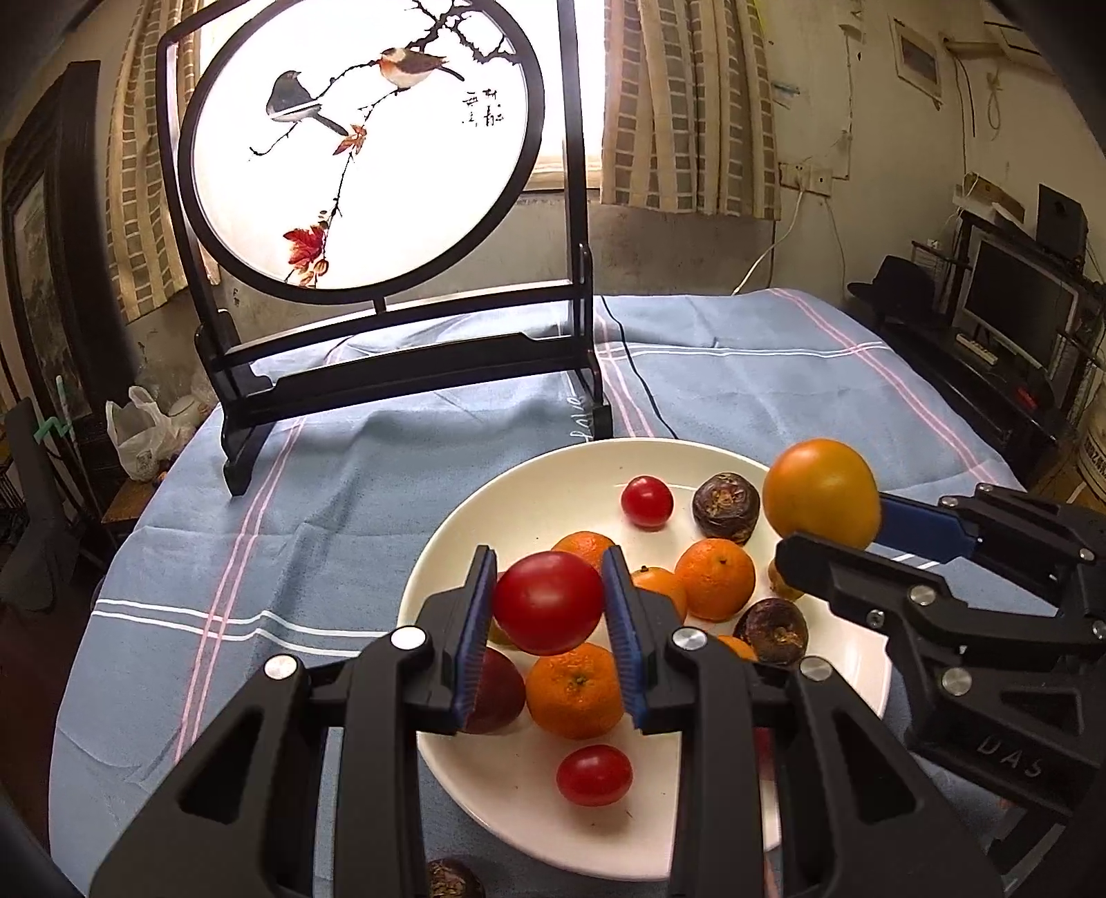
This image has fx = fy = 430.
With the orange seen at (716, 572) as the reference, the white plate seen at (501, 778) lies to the left in the picture.
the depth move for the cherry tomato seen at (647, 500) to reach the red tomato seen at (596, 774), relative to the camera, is closer
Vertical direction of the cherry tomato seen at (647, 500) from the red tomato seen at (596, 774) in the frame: up
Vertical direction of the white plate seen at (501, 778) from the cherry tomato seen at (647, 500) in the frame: down
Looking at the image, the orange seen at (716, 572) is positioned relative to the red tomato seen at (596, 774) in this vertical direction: up.
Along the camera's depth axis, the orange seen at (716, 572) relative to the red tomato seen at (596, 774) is farther.
